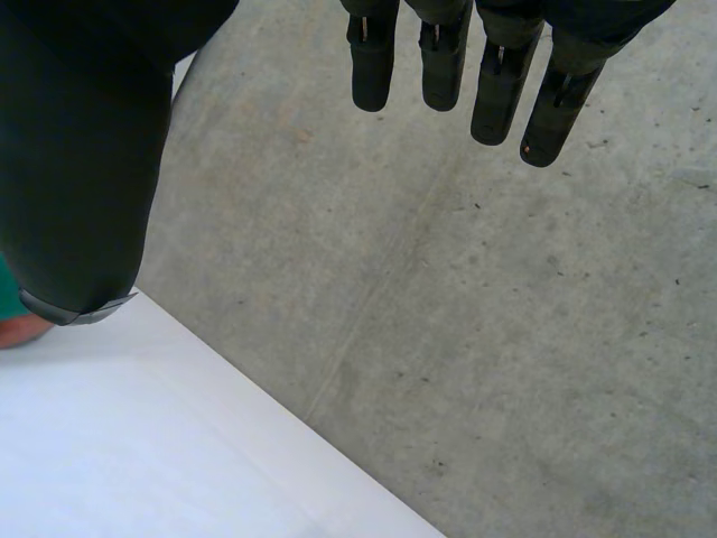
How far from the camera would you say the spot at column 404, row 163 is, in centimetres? 69.3 cm
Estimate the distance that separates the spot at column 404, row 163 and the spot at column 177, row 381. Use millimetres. 468 mm
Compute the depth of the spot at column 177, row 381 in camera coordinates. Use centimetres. 62.0 cm
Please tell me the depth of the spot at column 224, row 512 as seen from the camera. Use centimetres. 43.3 cm
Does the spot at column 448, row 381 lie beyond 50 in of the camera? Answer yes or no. no
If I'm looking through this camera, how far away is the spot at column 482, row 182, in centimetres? 64.4 cm
